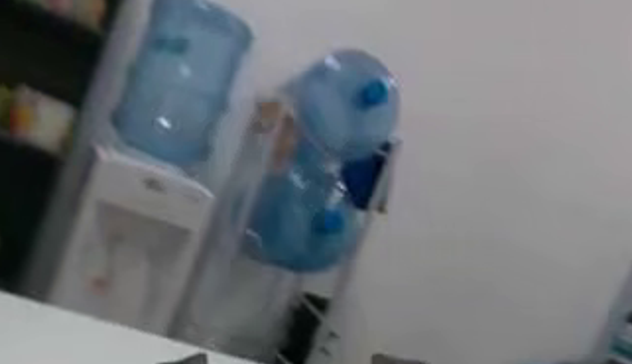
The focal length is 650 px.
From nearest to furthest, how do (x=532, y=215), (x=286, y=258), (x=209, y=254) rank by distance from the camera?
1. (x=286, y=258)
2. (x=209, y=254)
3. (x=532, y=215)

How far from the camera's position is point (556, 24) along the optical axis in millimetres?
2241

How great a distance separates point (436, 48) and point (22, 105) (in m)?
1.258

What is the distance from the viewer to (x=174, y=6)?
5.032ft

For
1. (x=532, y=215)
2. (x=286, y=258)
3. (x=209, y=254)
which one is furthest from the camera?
(x=532, y=215)

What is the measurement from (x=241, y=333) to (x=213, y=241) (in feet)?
1.135

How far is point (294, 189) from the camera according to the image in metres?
1.697

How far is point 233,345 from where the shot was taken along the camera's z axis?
2.026 metres

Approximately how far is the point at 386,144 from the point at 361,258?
0.534 metres

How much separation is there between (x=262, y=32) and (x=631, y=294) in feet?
5.645

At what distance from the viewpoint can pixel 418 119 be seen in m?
2.136

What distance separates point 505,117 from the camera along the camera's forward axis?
224.0 cm

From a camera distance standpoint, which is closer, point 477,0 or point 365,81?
point 365,81

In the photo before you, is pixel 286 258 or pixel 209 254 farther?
pixel 209 254

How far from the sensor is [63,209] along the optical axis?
1.641 m

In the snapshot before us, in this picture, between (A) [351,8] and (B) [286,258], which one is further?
(A) [351,8]

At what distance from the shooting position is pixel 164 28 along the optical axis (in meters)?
1.543

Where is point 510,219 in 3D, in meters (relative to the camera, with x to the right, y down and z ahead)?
(0.678, 0.134, 2.321)

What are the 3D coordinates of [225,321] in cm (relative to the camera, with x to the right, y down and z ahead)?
(-29.1, 44.4, 201.9)

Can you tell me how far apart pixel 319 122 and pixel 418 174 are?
61.7 cm

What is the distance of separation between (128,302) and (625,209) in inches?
73.32

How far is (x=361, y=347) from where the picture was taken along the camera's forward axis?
220.6 cm

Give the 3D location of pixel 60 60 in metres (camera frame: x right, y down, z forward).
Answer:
(-0.694, -0.329, 1.718)
